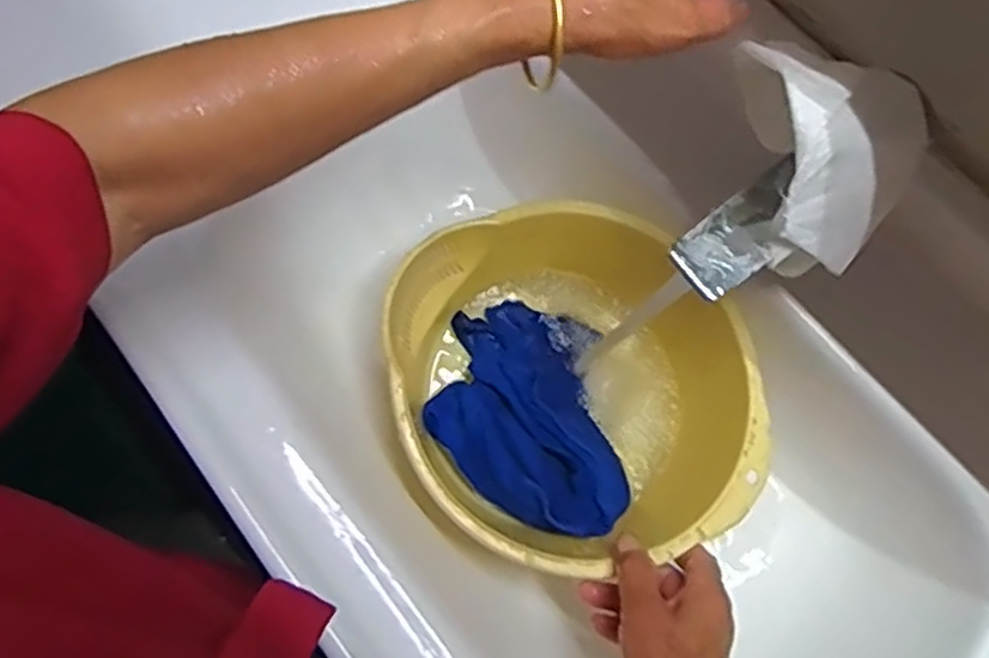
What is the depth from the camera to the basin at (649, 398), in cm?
55.4
